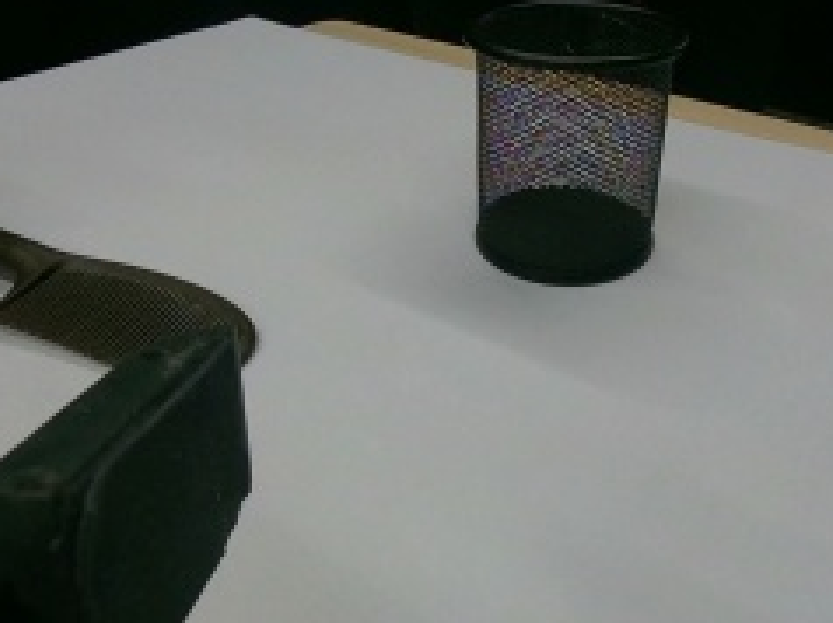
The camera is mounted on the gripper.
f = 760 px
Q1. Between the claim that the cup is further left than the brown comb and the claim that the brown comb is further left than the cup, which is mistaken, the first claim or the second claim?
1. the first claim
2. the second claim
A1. 1.

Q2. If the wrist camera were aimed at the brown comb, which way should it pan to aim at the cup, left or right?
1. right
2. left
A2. 1.

